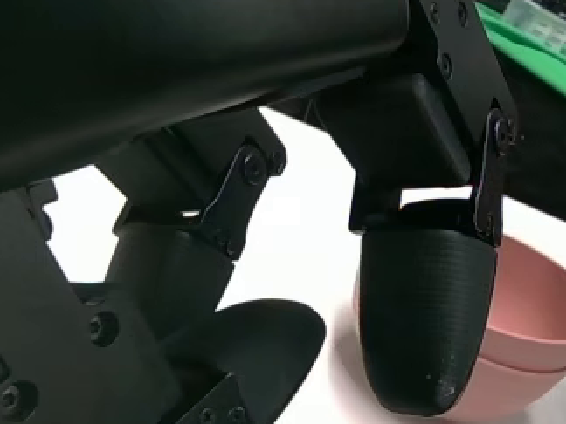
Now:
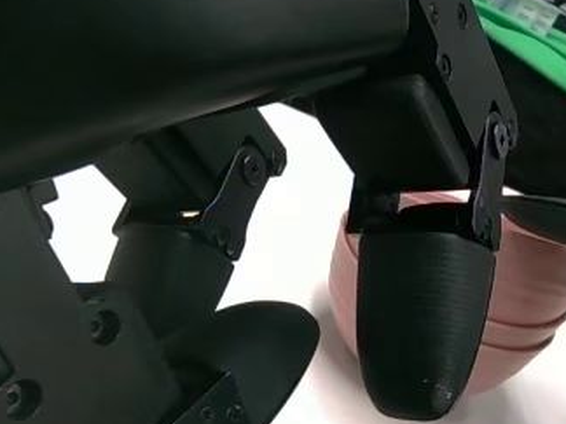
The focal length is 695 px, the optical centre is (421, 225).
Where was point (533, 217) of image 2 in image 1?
moved
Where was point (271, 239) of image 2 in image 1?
[292, 258]
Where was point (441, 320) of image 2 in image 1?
moved
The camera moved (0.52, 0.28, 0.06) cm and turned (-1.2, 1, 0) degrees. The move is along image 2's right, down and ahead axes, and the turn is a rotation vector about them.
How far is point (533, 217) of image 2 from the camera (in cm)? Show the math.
Match in image 1: it moved, so can't triangulate
Estimated depth ≈ 29.2 cm
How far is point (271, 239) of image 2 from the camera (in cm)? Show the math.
Match in image 1: (292, 258)
Lens distortion: small
Corrected for the turn = (292, 258) rotated by (1.2, -1, 0) degrees = (280, 244)
Disparity in x = 280 - 271 = 9 px, too small to triangulate
Estimated depth ≈ 39.8 cm
